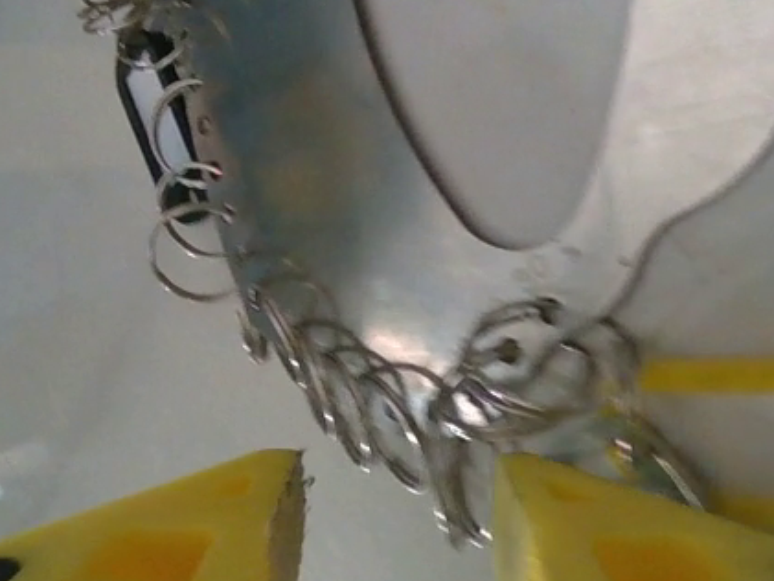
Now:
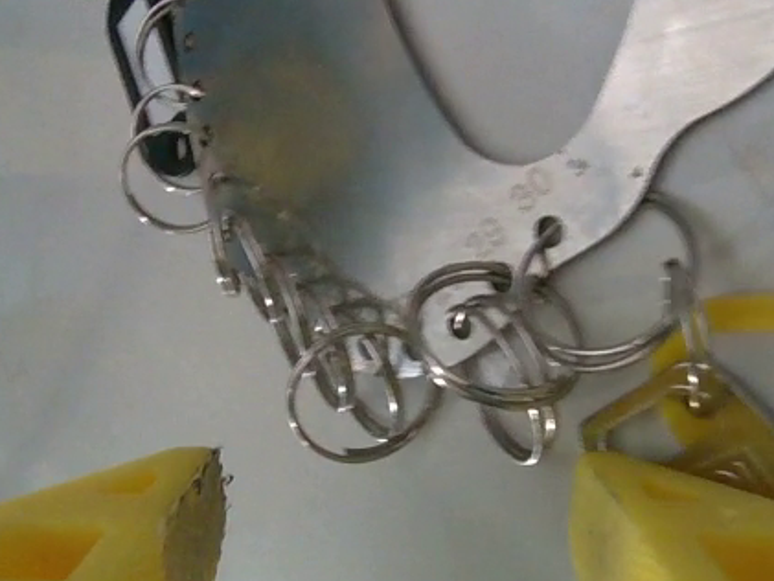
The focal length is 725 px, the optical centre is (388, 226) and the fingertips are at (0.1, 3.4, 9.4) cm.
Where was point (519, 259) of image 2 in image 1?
[527, 335]
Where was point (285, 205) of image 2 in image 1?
[307, 278]
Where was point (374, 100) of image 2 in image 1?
[381, 186]
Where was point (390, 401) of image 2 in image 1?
[421, 457]
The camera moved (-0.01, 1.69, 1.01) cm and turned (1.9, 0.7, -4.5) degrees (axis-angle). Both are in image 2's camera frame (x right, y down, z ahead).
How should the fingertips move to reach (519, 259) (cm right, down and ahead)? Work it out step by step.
In image 1: (527, 335)
Lens distortion: small
Without the rotation = (527, 335) rotated by (-1.9, -0.7, 4.5) degrees = (509, 370)
Disparity in y = 370 − 259 = 111 px
Pixels from centre = 370 − 226 = 144 px
Depth = (focal length × move down − pixels from centre × move ahead) / disparity = (725 × 1.69 − 144 × 1.01) / 111 = (1225.25 − 145.44) / 111 = 1079.81 / 111 = 9.7 cm
Right of the camera = (x − centre x) × depth / focal length = (519 − 388) × 9.7 / 725 = 1.8 cm
Down from the camera = (y − centre y) × depth / focal length = (259 − 226) × 9.7 / 725 = 0.4 cm
From the fingertips = (right, down, depth) − fingertips = (1.8, 0.4, 9.7) − (0.1, 3.4, 9.4) = (1.7, -3.0, 0.3) cm
If I closed now, would that point be between the fingertips? no
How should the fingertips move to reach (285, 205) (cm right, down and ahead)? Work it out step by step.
In image 1: (307, 278)
Lens distortion: small
Without the rotation = (307, 278) rotated by (-1.9, -0.7, 4.5) degrees = (293, 295)
Disparity in y = 295 − 205 = 90 px
Pixels from centre = 295 − 226 = 69 px
Depth = (focal length × move down − pixels from centre × move ahead) / disparity = (725 × 1.69 − 69 × 1.01) / 90 = (1225.25 − 69.69) / 90 = 1155.56 / 90 = 12.8 cm
Right of the camera = (x − centre x) × depth / focal length = (285 − 388) × 12.8 / 725 = -1.8 cm
Down from the camera = (y − centre y) × depth / focal length = (205 − 226) × 12.8 / 725 = -0.4 cm
From the fingertips = (right, down, depth) − fingertips = (-1.8, -0.4, 12.8) − (0.1, 3.4, 9.4) = (-1.9, -3.8, 3.4) cm
If I closed now, would that point be between the fingertips? no
